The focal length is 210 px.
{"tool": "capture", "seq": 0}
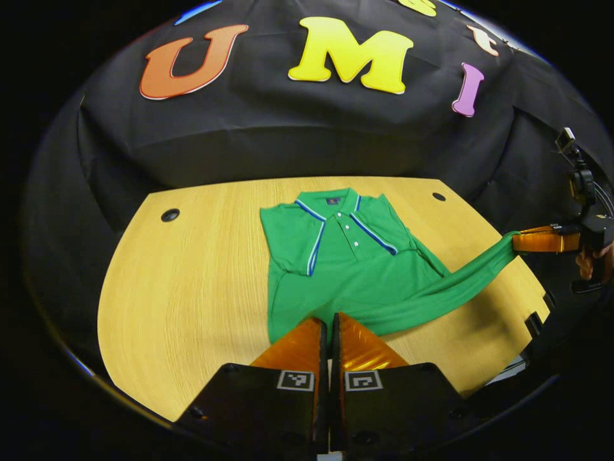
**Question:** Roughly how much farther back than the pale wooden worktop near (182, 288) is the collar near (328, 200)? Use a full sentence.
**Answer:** Taking the pale wooden worktop near (182, 288) as the reference, the collar near (328, 200) is farther away by 21.7 centimetres.

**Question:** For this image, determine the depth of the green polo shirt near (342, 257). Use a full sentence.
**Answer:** From the viewpoint of this photo, the green polo shirt near (342, 257) is 36.6 centimetres away.

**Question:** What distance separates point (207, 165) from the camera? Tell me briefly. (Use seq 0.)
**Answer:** Point (207, 165) lies at roughly 53.4 centimetres from the camera.

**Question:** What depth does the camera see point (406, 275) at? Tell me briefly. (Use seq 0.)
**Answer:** The distance from the camera to point (406, 275) is 32.9 centimetres.

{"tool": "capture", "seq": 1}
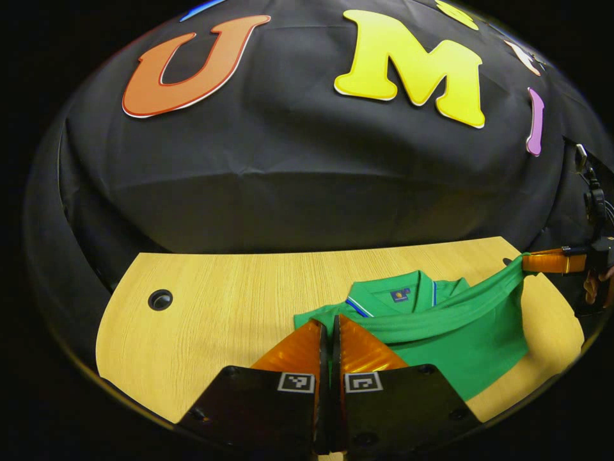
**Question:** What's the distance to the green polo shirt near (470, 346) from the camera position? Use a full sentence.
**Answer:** Measured from the camera, the green polo shirt near (470, 346) is 18.3 centimetres away.

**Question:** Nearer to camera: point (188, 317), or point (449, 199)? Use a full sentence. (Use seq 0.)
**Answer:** Comparing point (188, 317) and point (449, 199), the smaller distance from the camera belongs to point (188, 317).

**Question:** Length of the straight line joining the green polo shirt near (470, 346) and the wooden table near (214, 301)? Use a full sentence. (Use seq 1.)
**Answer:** A straight line from the green polo shirt near (470, 346) to the wooden table near (214, 301) would be 41.8 centimetres long.

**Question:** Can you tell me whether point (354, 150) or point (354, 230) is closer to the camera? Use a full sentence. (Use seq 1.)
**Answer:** Point (354, 150) and point (354, 230) differ in depth, and the closer of them is point (354, 150).

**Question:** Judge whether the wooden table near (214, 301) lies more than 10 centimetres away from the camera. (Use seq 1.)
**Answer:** Yes.

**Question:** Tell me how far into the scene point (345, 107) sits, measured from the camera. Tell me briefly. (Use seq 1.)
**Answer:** Point (345, 107) appears at a camera distance of 27.8 centimetres.

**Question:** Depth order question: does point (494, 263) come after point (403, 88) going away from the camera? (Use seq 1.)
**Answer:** Yes.

